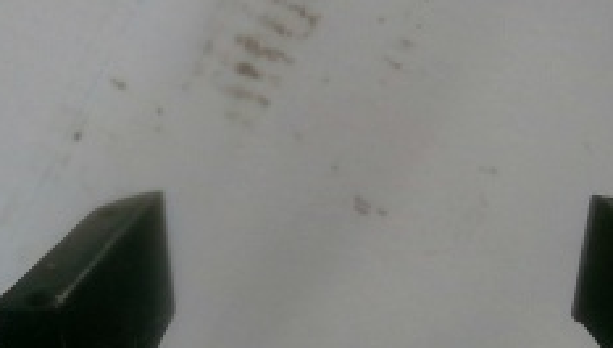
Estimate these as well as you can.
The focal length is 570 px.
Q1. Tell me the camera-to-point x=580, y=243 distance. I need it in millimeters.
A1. Approximately 251 millimetres.

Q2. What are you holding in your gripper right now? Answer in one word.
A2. Nothing

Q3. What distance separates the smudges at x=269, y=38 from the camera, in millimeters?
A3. Approximately 264 millimetres.

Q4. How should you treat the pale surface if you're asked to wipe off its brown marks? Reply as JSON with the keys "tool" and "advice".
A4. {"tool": "soft damp cloth", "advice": "wipe gently over the marks and avoid scraping the surface with your fingertips"}

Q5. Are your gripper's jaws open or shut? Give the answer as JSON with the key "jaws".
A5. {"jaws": "open"}

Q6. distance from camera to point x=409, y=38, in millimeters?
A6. Approximately 258 millimetres.

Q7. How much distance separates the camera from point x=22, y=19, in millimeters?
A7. Approximately 274 millimetres.

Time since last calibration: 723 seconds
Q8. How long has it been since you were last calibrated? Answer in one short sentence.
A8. It has been 723 seconds since my last calibration.

